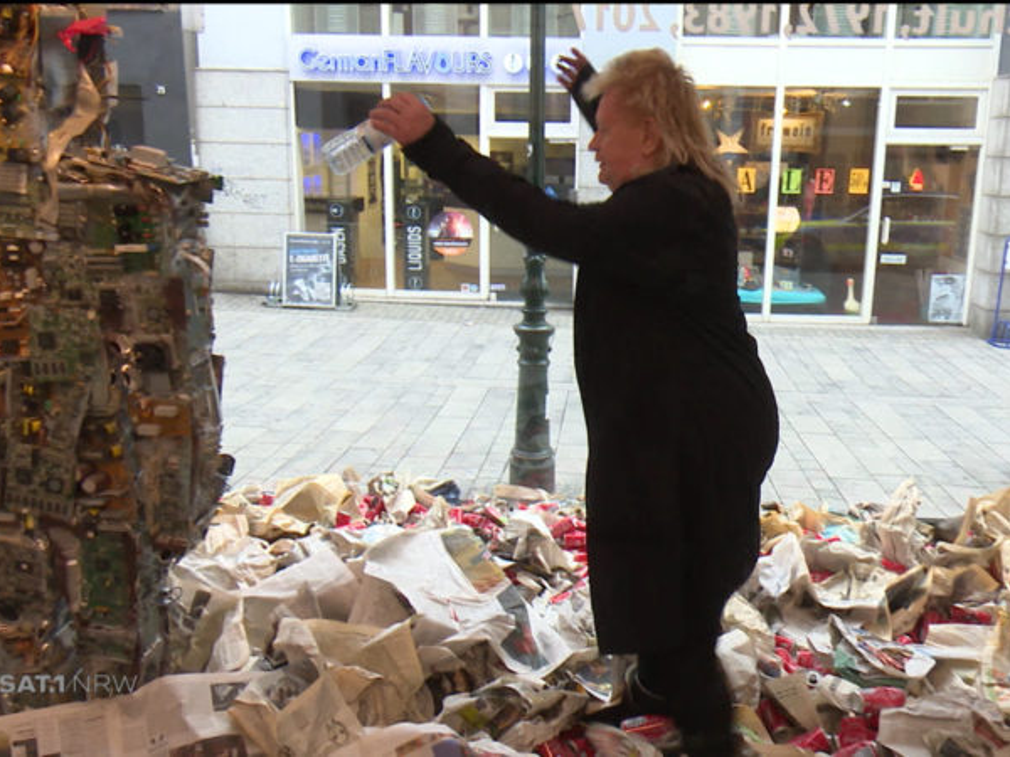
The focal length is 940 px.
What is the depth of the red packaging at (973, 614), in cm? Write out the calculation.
Edges: (947, 613), (994, 617)
Physical size ≈ 15.4 cm
Apparent size = sqrt((994 - 947)^2 + (617 - 613)^2) = 47 px
Distance from the camera = focal length * physical size / apparent size = 940 * 15.4 / 47 = 308.0 cm
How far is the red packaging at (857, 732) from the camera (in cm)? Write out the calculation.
Edges: (837, 731), (877, 731)
Physical size ≈ 10.1 cm
Apparent size = 877 - 837 = 40 px
Distance from the camera = focal length * physical size / apparent size = 940 * 10.1 / 40 = 237.3 cm
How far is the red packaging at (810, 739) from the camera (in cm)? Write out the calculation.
Edges: (796, 736), (831, 750)
Physical size ≈ 9.3 cm
Apparent size = sqrt((831 - 796)^2 + (750 - 736)^2) = 38 px
Distance from the camera = focal length * physical size / apparent size = 940 * 9.3 / 38 = 230.1 cm
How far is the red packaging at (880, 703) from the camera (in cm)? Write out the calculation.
Edges: (862, 702), (906, 702)
Physical size ≈ 11.7 cm
Apparent size = 906 - 862 = 44 px
Distance from the camera = focal length * physical size / apparent size = 940 * 11.7 / 44 = 250.0 cm
